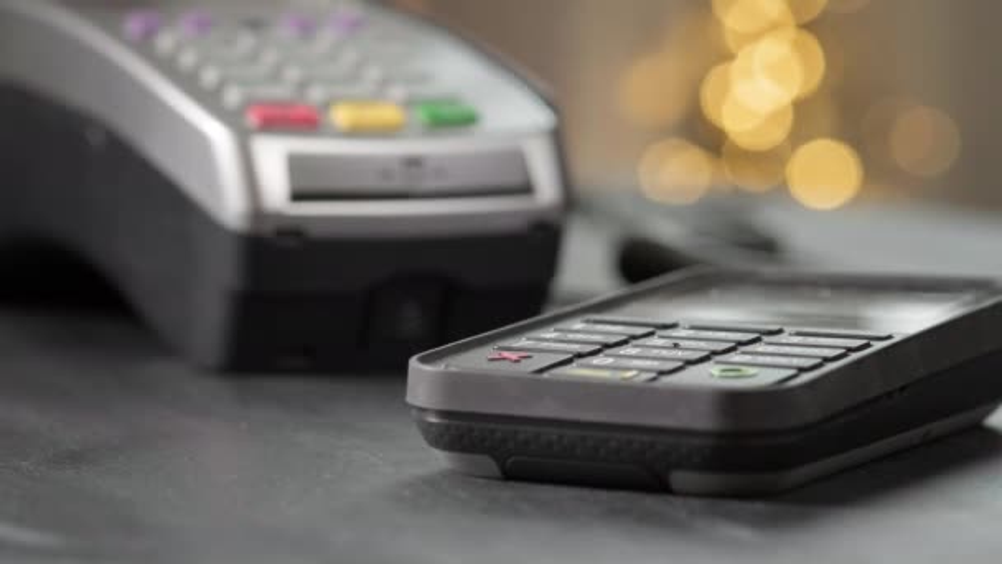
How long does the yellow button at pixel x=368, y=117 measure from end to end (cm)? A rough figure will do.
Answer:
2
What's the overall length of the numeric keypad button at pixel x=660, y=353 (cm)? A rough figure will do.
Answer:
2
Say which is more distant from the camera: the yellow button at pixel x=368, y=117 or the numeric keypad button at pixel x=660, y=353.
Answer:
yellow button
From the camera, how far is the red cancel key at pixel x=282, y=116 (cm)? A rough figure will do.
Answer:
62
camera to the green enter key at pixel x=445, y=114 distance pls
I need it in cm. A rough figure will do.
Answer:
65
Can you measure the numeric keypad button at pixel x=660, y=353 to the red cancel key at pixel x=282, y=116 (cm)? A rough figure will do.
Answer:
15
